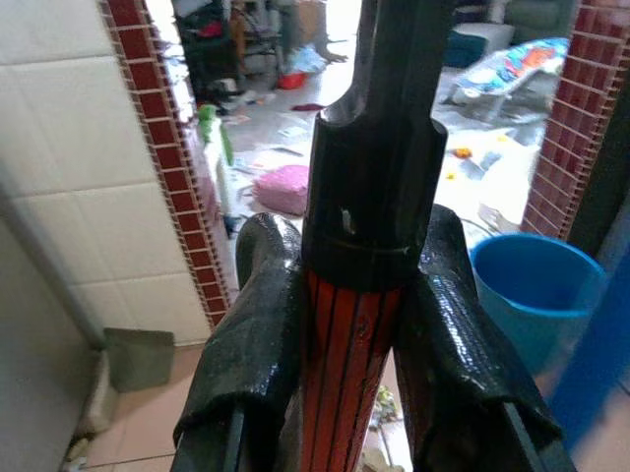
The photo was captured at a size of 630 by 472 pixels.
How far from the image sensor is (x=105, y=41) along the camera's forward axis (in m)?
0.652

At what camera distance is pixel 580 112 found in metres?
0.921

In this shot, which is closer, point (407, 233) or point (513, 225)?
point (407, 233)

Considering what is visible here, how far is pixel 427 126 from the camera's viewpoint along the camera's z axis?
63 mm

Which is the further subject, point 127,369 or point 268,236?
point 127,369

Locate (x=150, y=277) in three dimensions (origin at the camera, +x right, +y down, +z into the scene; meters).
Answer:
(-0.388, 0.101, 0.930)

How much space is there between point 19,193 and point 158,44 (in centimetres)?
42.2

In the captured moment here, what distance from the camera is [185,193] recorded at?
0.815m

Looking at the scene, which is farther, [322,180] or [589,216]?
[589,216]

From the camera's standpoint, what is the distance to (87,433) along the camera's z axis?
87.9 cm

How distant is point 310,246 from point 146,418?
101.5 centimetres

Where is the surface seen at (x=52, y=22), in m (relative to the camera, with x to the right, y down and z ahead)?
(-0.415, -0.332, 0.633)

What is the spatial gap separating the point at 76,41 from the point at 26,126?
189 millimetres

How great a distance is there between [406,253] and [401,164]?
0.016 m

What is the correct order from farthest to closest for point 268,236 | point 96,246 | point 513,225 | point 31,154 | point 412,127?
point 513,225, point 96,246, point 31,154, point 268,236, point 412,127

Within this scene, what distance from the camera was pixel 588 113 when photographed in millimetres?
898

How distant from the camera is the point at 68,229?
84.8 centimetres

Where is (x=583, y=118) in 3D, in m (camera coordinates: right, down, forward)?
(0.602, -0.263, 0.912)

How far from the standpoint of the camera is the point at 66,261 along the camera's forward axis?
2.918 feet

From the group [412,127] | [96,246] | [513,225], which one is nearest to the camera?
[412,127]

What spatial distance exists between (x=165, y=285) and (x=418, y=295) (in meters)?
0.959

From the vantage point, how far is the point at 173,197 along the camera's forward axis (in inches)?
32.17

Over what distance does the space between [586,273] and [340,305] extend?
0.985m
